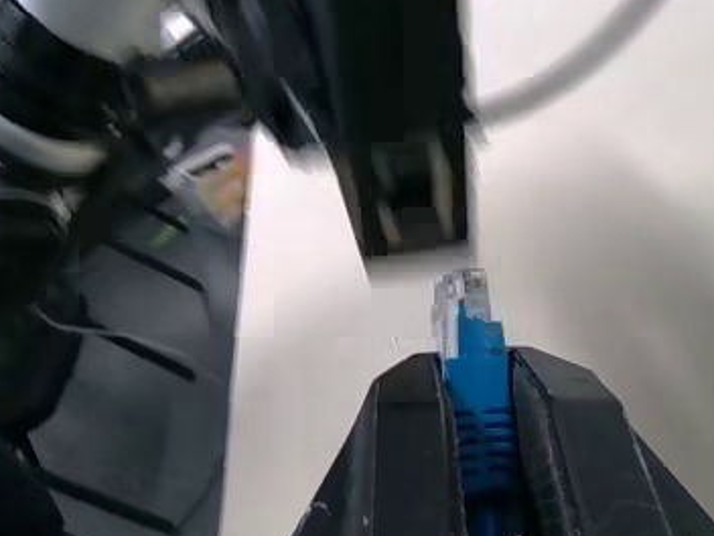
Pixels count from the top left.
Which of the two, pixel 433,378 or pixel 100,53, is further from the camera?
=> The farther one is pixel 100,53.
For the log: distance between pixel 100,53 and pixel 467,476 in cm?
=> ~23.4 centimeters
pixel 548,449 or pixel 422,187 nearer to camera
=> Pixel 548,449, by the look of it.
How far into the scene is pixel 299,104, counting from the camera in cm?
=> Looks like 14.9 centimeters.
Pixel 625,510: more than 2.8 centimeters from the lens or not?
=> yes
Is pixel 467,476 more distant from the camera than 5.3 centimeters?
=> yes
